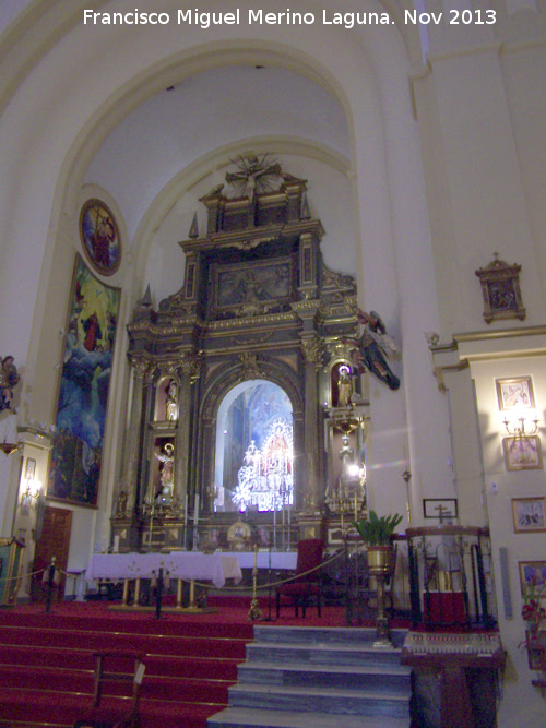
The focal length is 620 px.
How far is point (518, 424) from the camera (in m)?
5.875
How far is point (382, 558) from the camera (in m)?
5.738
